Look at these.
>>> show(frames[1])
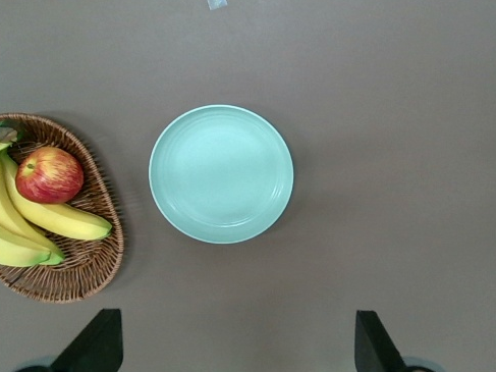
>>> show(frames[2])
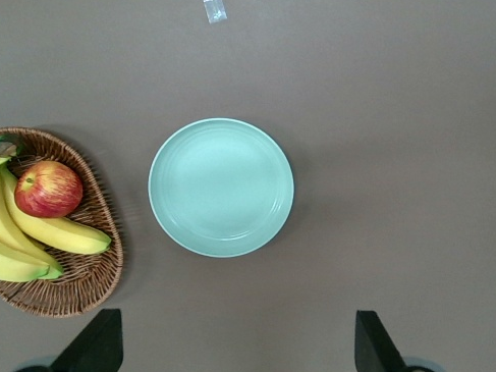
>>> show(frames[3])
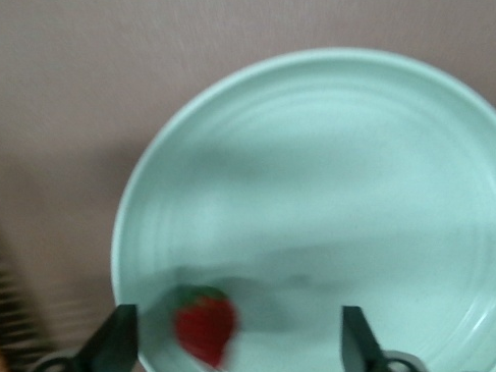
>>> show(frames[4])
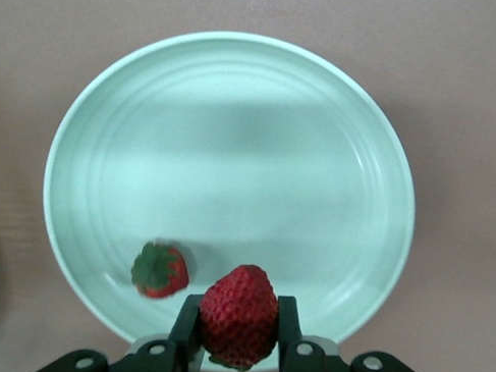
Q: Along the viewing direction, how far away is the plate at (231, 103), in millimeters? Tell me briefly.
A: Roughly 210 mm from the viewpoint.
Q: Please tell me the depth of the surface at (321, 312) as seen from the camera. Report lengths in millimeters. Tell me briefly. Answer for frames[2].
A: About 613 mm from the camera.
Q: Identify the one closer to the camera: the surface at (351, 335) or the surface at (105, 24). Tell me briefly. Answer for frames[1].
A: The surface at (105, 24).
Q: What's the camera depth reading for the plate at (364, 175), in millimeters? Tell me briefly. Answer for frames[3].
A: Estimated at 187 mm.
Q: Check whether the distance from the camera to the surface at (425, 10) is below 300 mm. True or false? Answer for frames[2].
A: false
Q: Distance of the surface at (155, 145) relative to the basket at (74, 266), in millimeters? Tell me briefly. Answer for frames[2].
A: About 217 mm.
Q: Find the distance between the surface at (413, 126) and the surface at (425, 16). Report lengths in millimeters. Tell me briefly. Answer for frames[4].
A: Around 57 mm, point to point.
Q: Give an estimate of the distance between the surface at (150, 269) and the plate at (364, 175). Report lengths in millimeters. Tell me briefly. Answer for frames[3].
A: Estimated: 111 mm.
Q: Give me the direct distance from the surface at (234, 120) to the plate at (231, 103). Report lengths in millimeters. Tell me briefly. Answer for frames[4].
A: Best guess: 10 mm.
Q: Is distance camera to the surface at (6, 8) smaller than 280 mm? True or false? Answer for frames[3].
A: true
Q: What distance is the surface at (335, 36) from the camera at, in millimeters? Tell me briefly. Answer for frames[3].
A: The camera is 176 mm from the surface at (335, 36).
